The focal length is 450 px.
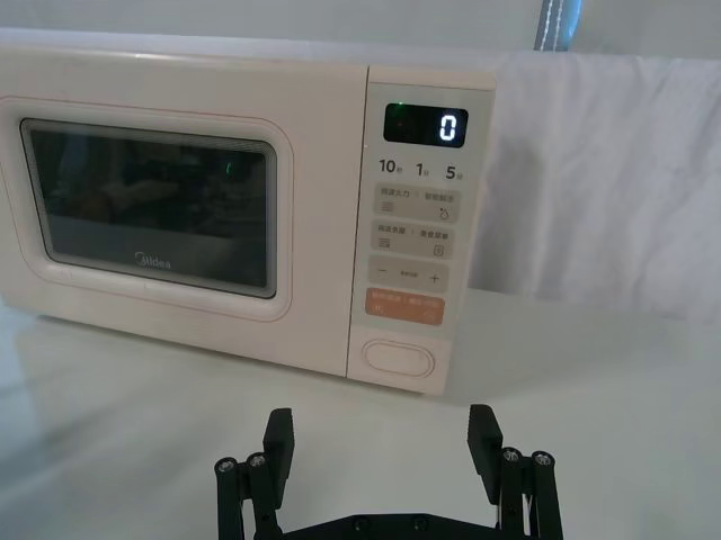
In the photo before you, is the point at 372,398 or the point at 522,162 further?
the point at 522,162

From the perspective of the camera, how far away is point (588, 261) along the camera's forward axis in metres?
0.631

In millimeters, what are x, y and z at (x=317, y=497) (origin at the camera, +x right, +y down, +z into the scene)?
(-27, 141, 277)

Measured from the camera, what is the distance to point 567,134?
58.0 cm

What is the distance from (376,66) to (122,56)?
0.182 metres

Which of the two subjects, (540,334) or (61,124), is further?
(540,334)

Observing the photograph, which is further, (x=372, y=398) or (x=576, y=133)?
(x=576, y=133)

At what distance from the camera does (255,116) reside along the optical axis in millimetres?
308

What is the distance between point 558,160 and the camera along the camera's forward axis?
1.949 feet

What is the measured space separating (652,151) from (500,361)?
1.198ft

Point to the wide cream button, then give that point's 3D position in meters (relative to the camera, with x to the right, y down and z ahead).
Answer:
(397,358), at (0.029, 0.068, 0.351)

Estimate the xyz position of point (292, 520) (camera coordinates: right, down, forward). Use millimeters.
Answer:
(-40, 147, 262)

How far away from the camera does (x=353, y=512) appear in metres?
0.269

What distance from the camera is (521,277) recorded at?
2.169ft

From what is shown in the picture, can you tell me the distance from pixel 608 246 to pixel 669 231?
0.249 ft

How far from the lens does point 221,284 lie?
37.3cm

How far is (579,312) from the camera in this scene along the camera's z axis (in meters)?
0.546

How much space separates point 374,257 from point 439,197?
0.064 metres
